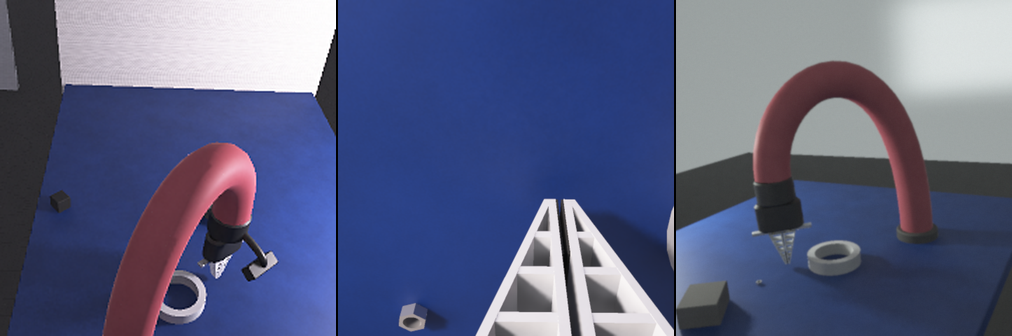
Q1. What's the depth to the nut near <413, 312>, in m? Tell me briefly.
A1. 0.141 m from the camera.

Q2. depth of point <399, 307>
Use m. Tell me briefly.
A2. 0.146 m from the camera.

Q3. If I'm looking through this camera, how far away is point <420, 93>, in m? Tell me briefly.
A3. 0.099 m, roughly.

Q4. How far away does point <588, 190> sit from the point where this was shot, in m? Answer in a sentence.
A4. The camera is 0.116 m from point <588, 190>.

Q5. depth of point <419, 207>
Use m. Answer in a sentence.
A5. I'd say 0.119 m.

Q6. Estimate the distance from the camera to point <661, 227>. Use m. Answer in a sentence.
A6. I'd estimate 0.124 m.

